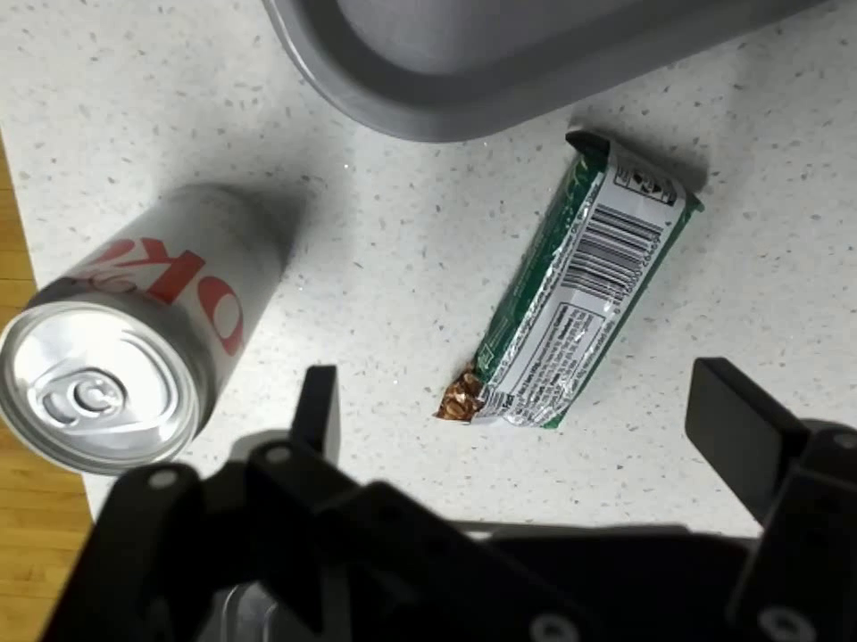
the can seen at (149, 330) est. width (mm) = 51
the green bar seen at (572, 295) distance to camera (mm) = 239
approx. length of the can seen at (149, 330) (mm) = 113
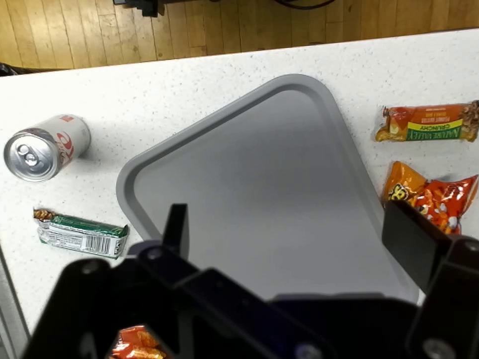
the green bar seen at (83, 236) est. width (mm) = 45
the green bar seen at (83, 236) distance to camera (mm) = 493
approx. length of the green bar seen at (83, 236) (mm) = 121
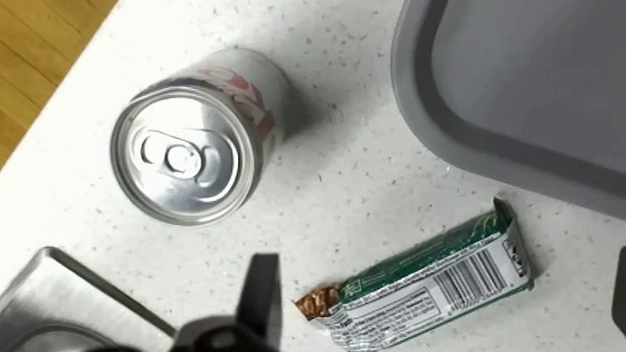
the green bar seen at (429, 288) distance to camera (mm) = 330
